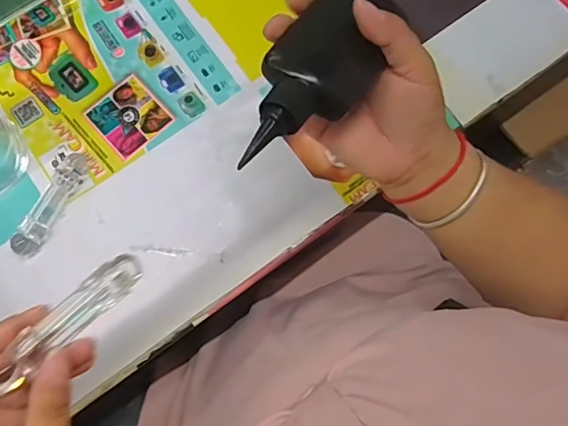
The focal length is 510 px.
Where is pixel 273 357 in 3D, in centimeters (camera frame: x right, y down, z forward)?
(-1.3, 11.9, 42.5)

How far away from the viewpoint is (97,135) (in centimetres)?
43.6

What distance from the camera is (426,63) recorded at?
0.30 m

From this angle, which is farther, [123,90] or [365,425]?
[123,90]

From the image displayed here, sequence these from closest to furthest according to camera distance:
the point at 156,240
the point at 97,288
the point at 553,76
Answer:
the point at 97,288 → the point at 156,240 → the point at 553,76

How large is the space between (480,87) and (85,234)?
387 mm

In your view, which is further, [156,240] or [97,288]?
[156,240]

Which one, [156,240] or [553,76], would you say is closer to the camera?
[156,240]

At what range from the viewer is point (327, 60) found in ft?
0.94

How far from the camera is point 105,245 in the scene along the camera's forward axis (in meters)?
0.42

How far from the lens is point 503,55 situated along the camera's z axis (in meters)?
0.50

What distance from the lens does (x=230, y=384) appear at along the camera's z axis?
451 mm

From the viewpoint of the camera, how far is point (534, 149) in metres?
0.91

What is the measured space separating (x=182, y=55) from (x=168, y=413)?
34.9cm

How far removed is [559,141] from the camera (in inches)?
34.67

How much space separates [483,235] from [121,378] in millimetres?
297

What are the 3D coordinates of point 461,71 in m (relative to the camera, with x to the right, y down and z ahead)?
(0.167, -0.138, 0.510)

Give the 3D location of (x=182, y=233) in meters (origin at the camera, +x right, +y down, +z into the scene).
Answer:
(-0.092, 0.018, 0.439)

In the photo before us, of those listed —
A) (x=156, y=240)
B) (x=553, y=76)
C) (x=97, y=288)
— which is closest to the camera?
(x=97, y=288)

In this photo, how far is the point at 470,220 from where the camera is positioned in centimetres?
35.7

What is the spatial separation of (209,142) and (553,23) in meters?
0.35

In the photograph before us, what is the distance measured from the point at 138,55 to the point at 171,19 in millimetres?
49

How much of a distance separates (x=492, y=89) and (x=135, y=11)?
1.123ft
